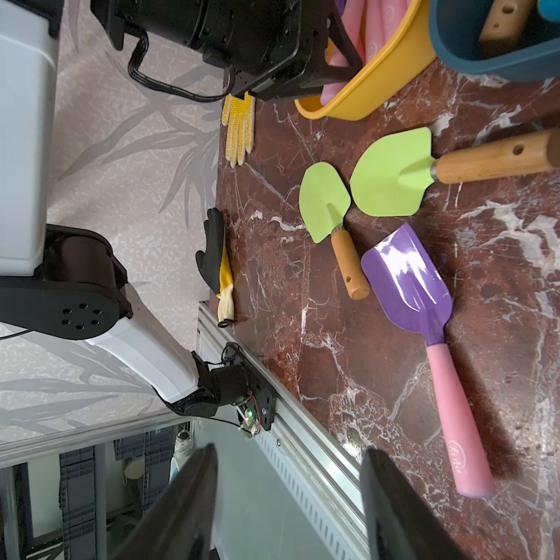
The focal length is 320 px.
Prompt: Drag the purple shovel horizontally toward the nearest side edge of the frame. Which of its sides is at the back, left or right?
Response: Left

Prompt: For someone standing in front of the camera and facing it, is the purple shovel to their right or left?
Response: Left

